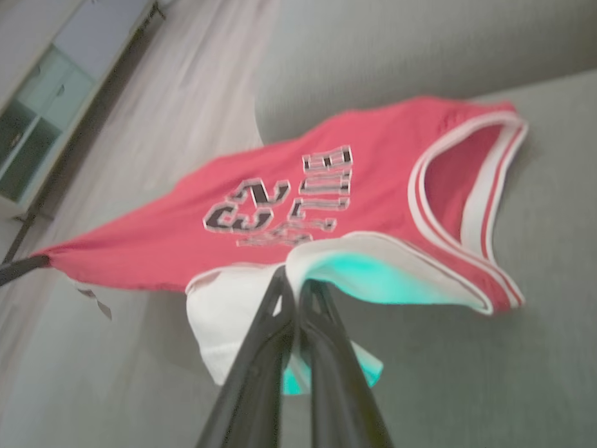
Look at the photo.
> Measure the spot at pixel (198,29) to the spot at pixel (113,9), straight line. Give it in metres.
0.768 metres
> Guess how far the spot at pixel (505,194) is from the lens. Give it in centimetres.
25.1 centimetres
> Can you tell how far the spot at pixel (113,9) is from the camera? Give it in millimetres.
2326 millimetres
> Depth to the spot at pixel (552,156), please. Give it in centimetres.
25.3 centimetres
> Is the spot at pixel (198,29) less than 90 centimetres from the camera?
no
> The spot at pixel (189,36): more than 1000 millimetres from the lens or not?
yes
